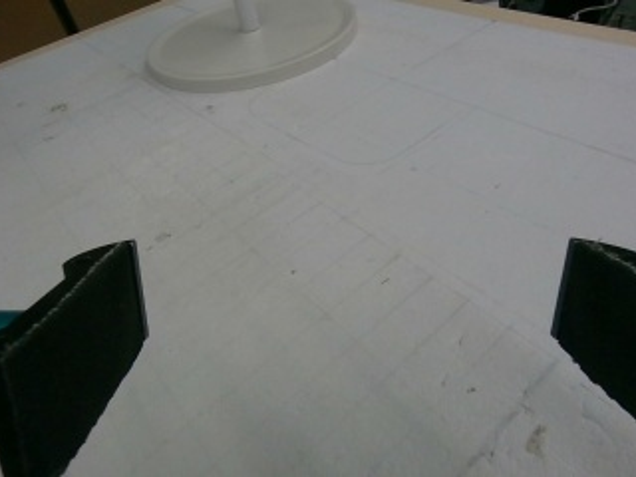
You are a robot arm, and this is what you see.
nearer item, the spot at pixel (163, 193) vs the spot at pixel (305, 223): The spot at pixel (305, 223).
the spot at pixel (305, 148) distance from lens: 287 mm.
distant one of the spot at pixel (466, 332), the spot at pixel (627, 368): The spot at pixel (466, 332).
the spot at pixel (42, 156) distance from viewpoint: 330 mm.
